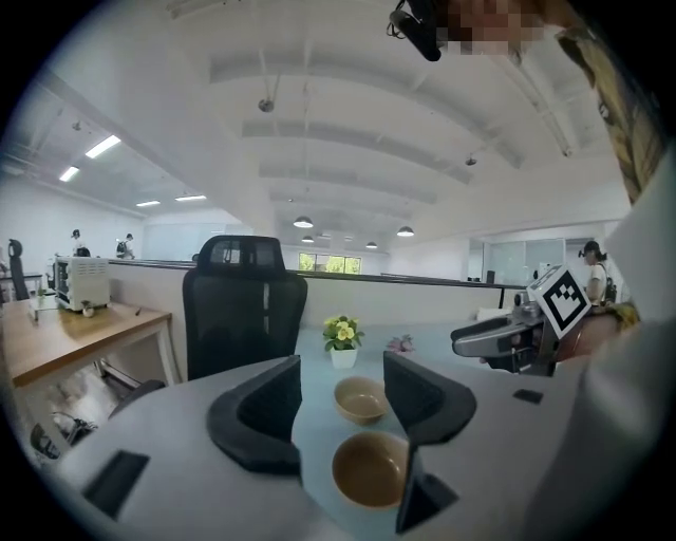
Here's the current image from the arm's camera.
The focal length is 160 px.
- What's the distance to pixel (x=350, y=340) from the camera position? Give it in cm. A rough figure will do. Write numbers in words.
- forty centimetres
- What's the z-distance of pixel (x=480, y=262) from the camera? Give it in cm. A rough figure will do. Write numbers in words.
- three hundred seventy-five centimetres
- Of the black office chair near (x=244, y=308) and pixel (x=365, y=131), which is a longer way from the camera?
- pixel (x=365, y=131)
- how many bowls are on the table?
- there are two bowls.
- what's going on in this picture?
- a gripper's dark jaws are open over a light blue table with bowls and a small potted plant, in a white office-like room with a black mesh chair and a few people around.
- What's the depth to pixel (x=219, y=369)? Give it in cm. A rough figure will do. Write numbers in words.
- forty-six centimetres
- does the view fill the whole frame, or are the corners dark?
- the corners are black, since the wide fisheye view is rounded off there.
